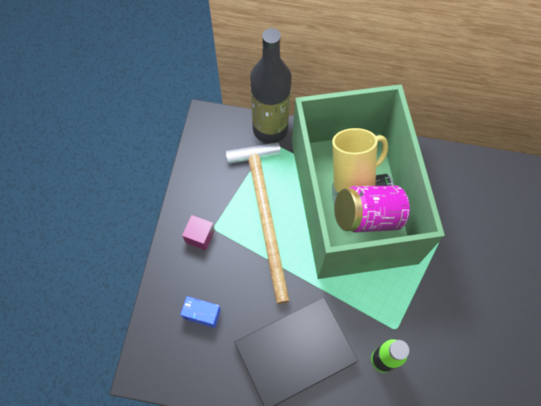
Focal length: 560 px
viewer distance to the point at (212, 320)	100 centimetres
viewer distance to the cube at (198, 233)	106 centimetres
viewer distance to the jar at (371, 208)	95 centimetres
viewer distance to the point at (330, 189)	114 centimetres
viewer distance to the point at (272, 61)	96 centimetres
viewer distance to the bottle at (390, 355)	90 centimetres
